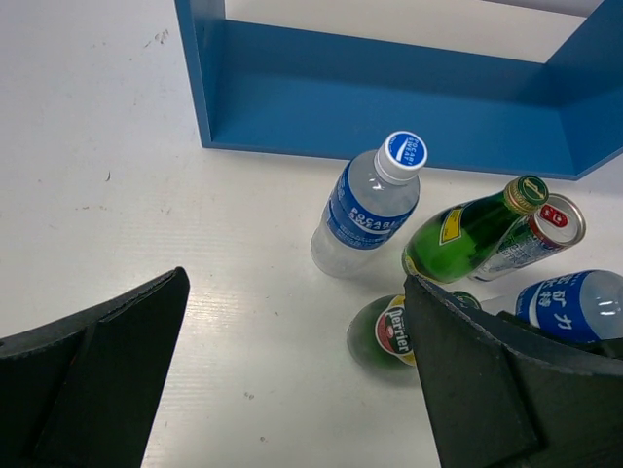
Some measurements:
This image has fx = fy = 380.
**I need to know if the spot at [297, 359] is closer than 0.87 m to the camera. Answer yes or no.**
Yes

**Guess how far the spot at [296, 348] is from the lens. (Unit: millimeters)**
389 mm

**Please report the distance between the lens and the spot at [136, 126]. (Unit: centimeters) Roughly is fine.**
45 cm

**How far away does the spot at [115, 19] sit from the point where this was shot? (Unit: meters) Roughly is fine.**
0.50 m

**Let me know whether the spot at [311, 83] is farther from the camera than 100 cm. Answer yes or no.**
No

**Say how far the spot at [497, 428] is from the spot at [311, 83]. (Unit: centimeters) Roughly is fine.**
49 cm

